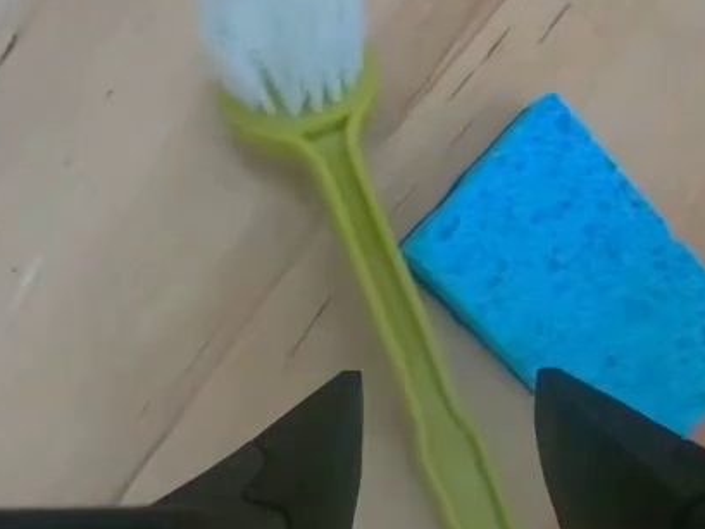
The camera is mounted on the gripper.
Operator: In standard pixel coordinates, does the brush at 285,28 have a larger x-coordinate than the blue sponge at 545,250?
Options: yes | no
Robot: no
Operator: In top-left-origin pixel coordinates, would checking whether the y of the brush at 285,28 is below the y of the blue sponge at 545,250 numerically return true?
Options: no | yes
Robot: yes
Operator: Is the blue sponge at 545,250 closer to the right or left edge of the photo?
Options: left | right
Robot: right
